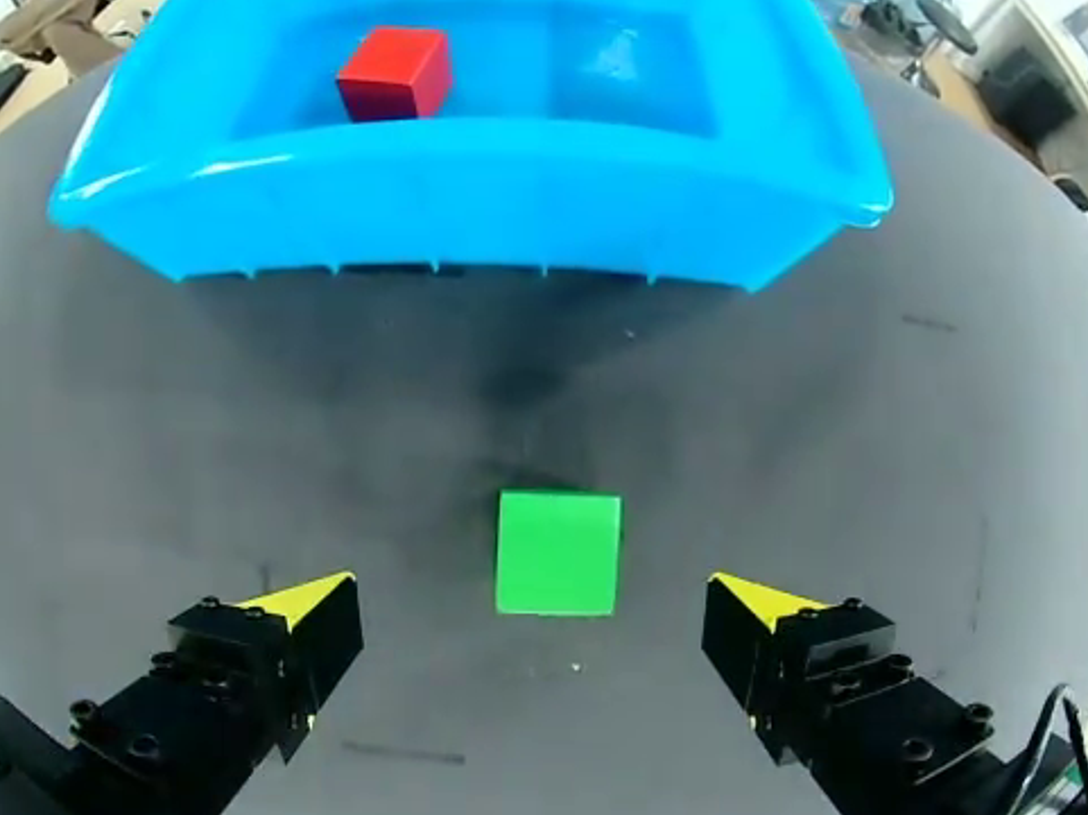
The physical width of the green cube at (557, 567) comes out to 3 cm.
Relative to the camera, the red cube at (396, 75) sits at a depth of 12 cm.
